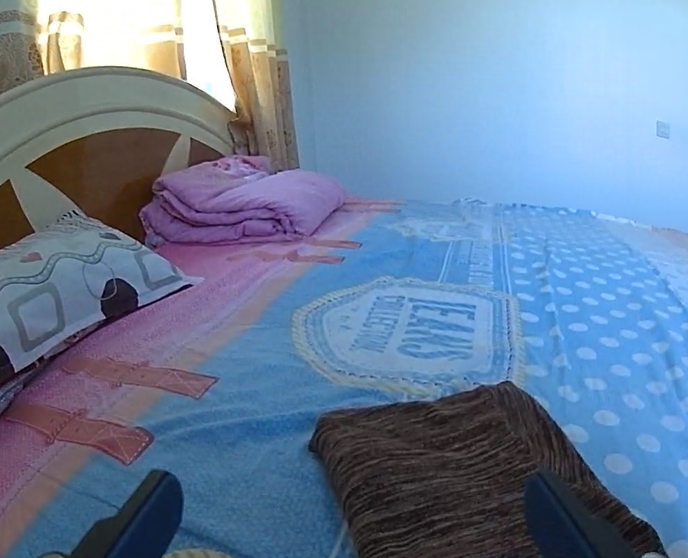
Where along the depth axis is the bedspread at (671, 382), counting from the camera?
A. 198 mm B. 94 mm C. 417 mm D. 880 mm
C

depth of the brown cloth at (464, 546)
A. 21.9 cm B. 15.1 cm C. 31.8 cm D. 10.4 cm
A

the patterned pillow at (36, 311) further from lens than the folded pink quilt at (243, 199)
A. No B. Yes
A

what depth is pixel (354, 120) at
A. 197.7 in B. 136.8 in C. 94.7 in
C

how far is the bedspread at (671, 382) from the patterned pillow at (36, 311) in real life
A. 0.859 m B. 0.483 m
A

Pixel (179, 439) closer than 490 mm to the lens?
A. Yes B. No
A

